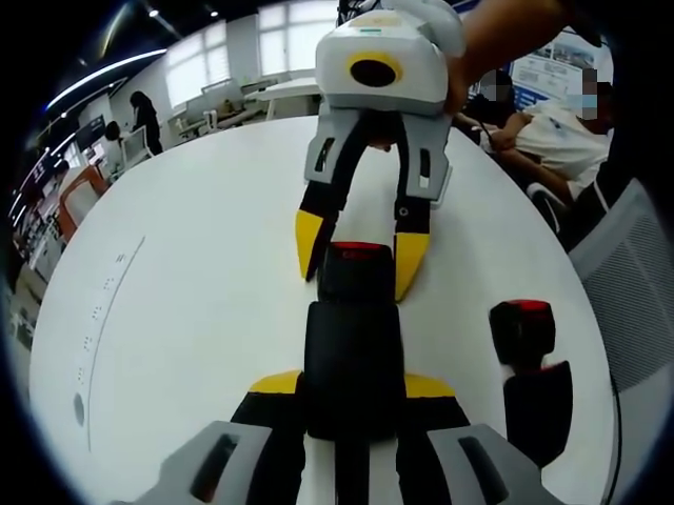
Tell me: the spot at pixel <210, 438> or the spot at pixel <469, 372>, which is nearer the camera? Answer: spot at pixel <210, 438>
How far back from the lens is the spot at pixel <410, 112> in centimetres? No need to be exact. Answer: 11
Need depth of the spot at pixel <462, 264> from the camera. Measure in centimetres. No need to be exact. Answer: 18
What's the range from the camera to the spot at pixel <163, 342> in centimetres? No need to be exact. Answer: 13
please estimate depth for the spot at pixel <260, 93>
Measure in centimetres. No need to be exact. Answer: 119
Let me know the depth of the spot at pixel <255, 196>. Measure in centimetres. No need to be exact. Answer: 24
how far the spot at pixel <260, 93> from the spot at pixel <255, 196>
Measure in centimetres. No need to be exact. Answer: 169
